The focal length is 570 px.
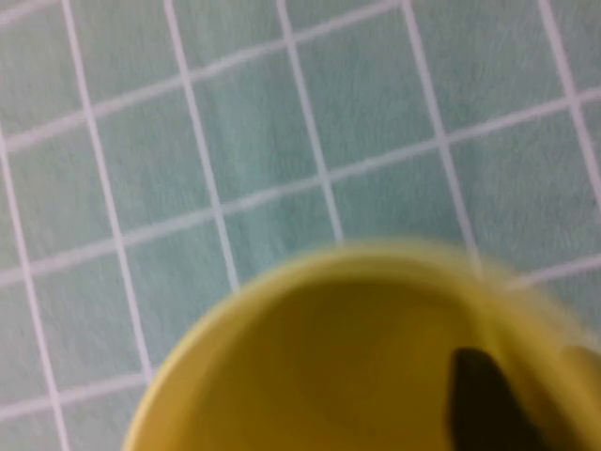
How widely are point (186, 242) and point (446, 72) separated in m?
0.11

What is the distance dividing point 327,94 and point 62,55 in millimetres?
109

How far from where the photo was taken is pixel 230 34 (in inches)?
8.37

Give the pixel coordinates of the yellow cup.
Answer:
[329, 357]

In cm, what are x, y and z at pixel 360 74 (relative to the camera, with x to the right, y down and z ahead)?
(2.4, -5.6, 20.2)

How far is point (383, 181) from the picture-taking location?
0.20 m

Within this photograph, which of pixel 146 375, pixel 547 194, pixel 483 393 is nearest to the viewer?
pixel 483 393

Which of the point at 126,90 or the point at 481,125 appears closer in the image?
the point at 481,125

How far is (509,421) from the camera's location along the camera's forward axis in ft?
0.27

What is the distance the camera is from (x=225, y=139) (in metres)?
0.21

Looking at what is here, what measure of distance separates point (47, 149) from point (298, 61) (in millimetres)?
106

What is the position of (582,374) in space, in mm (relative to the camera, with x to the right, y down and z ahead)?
(52, 25, 103)

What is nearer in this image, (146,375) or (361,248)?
(361,248)

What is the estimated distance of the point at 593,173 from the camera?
0.18m

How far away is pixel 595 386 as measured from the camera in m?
0.10

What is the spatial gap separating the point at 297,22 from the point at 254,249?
0.276 feet

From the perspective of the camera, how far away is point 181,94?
8.52 inches

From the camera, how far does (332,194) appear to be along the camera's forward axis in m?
0.20
